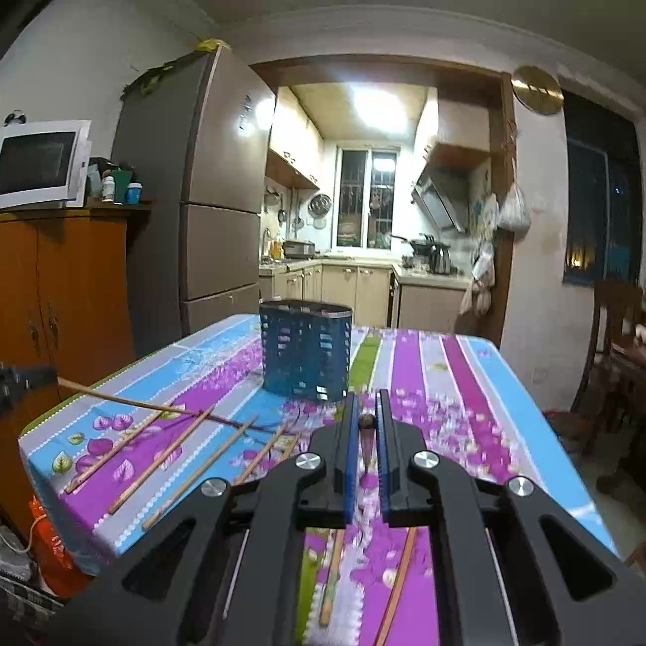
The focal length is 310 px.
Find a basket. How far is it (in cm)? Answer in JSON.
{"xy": [306, 337], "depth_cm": 42.3}
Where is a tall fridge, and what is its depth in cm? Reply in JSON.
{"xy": [193, 133], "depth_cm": 80.0}
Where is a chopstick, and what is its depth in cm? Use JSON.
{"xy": [135, 485], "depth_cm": 22.1}
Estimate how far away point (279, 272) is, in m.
1.995
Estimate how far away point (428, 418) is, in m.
0.428
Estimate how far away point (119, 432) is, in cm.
29.8
